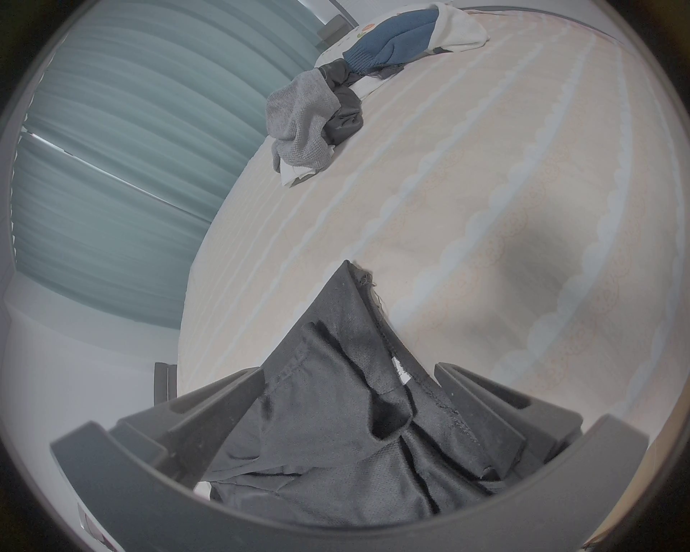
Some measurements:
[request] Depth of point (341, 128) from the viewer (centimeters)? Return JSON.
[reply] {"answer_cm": 24.4}
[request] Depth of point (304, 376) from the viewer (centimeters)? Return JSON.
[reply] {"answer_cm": 17.0}
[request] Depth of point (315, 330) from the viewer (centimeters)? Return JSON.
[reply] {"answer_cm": 17.0}
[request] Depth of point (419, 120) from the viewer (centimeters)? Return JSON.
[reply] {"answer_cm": 17.8}
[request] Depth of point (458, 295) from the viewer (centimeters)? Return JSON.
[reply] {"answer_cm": 11.2}
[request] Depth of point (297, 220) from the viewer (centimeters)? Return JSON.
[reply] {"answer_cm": 26.9}
